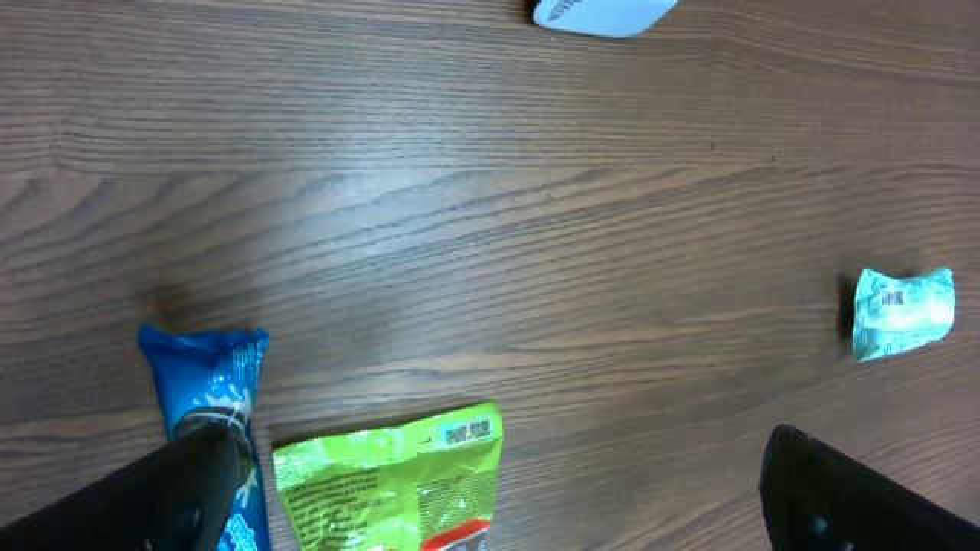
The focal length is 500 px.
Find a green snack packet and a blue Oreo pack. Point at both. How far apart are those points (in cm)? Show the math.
Green snack packet: at (386, 489), depth ~ 30.1 cm
Blue Oreo pack: at (205, 365), depth ~ 25.0 cm
Gap across the image ~ 11.7 cm
Depth gap = 30.1 - 25.0 = 5.1 cm
Distance = sqrt(gap across the image**2 + depth gap**2) = sqrt(11.7**2 + 5.1**2) = 12.8 cm
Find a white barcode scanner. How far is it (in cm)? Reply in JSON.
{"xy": [593, 22], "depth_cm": 33.1}
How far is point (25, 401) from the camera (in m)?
0.25
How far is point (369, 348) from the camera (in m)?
0.31
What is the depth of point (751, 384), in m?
0.43
